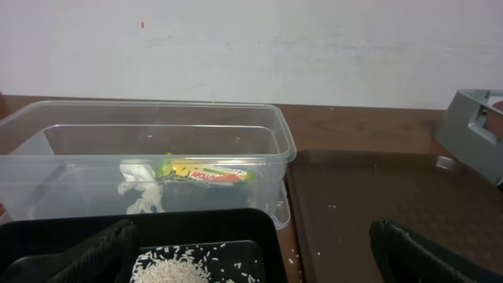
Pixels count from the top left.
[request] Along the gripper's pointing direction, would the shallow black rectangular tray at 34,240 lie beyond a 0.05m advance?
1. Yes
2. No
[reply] 1. Yes
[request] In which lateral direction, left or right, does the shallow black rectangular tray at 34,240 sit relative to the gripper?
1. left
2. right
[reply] 1. left
